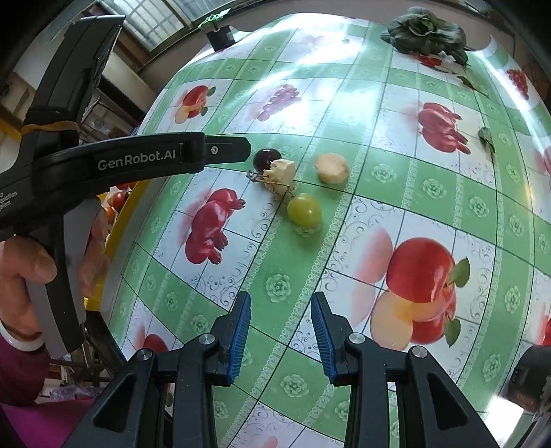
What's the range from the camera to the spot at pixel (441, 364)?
10.3cm.
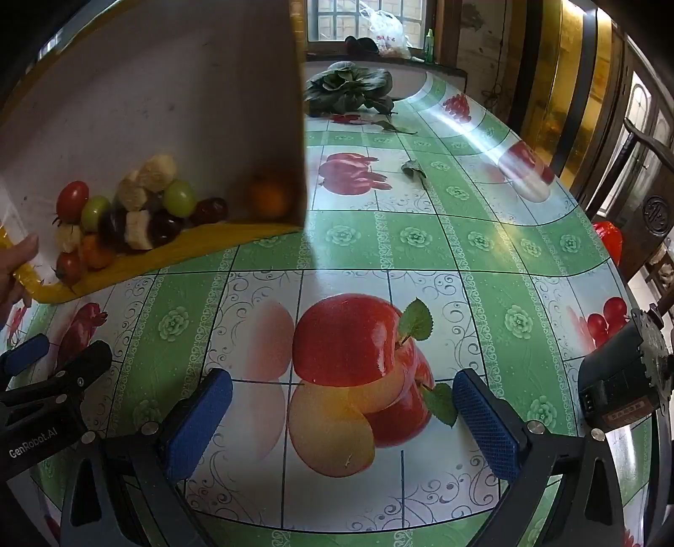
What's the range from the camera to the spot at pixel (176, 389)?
10.8cm.
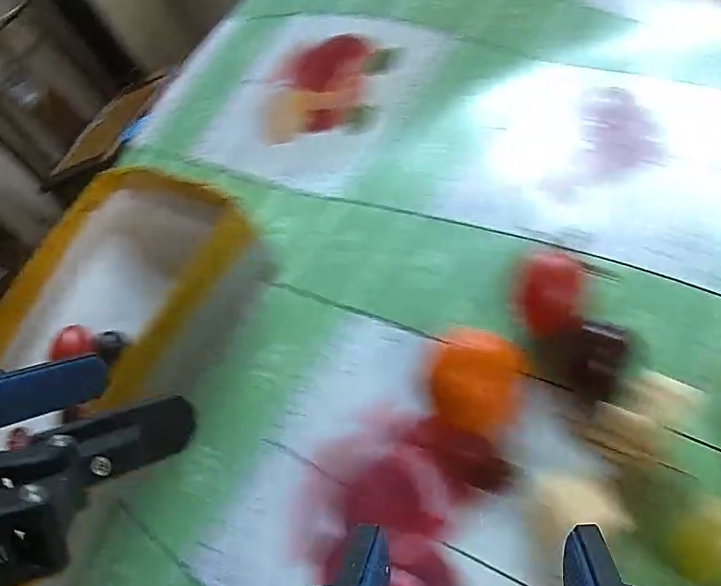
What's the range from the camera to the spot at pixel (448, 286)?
24.4cm.
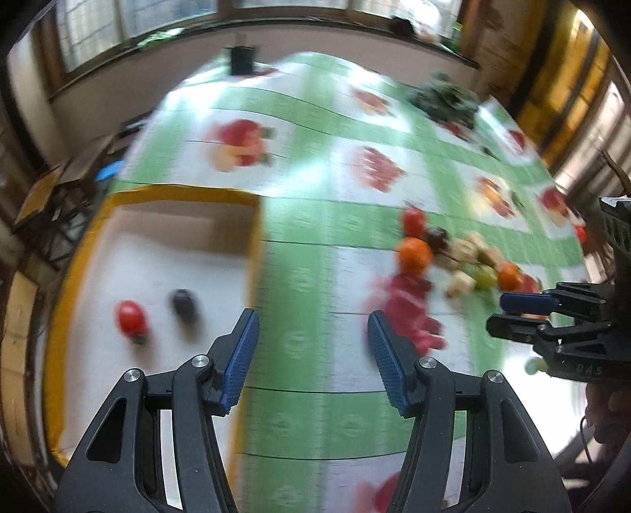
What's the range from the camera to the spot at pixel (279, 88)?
32.3cm.
